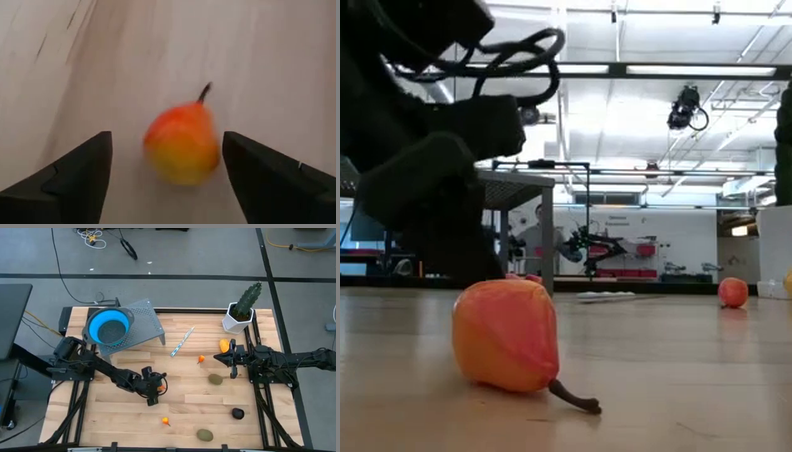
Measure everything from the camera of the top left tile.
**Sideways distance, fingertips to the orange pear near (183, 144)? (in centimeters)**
Right 0.4 centimeters.

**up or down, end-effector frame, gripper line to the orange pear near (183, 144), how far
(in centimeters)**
Up 0.7 centimeters.

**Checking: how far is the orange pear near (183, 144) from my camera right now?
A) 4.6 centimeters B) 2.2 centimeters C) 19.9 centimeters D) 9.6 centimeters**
D

